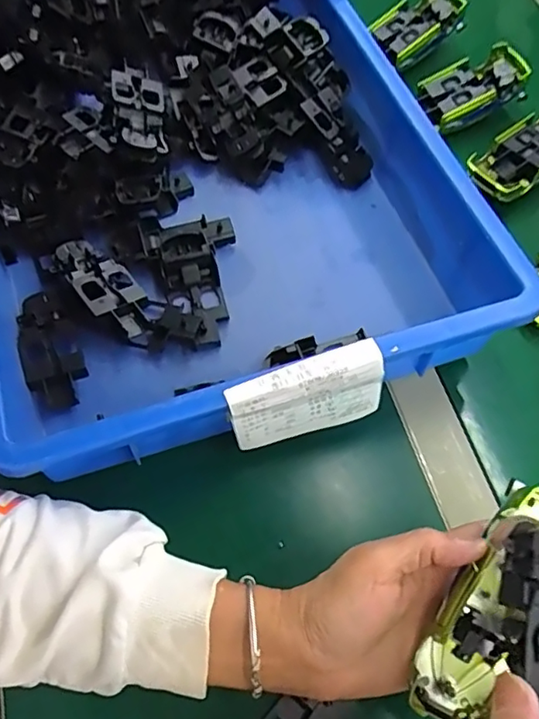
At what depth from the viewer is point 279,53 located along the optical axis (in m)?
0.54

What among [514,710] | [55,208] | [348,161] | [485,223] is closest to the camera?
[514,710]

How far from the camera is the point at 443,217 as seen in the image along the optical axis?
1.517ft

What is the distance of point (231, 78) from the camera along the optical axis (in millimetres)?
528

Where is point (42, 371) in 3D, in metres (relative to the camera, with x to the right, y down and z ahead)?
(-0.165, 0.011, 0.409)

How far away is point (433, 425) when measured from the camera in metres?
0.42

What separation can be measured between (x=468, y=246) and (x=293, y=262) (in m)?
0.14

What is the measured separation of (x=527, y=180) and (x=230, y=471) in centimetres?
37.5

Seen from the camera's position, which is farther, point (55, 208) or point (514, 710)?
point (55, 208)

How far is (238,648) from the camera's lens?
11.12 inches

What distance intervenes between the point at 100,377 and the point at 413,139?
0.30 metres

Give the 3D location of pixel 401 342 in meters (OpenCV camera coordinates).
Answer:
(0.082, -0.008, 0.362)

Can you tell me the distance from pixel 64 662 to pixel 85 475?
12.7cm

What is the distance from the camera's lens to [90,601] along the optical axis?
0.28 m

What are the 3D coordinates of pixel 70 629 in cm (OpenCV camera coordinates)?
(-10.5, 14.2, 27.8)

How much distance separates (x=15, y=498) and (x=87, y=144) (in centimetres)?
30.6

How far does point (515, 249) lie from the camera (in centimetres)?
41.2

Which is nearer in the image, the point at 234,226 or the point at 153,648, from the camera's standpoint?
the point at 153,648

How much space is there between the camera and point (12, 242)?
46.0cm

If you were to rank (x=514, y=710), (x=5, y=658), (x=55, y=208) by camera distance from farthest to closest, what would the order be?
(x=55, y=208)
(x=5, y=658)
(x=514, y=710)

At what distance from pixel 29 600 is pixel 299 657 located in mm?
143

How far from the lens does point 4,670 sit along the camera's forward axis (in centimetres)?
27.6

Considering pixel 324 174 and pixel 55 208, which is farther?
pixel 324 174
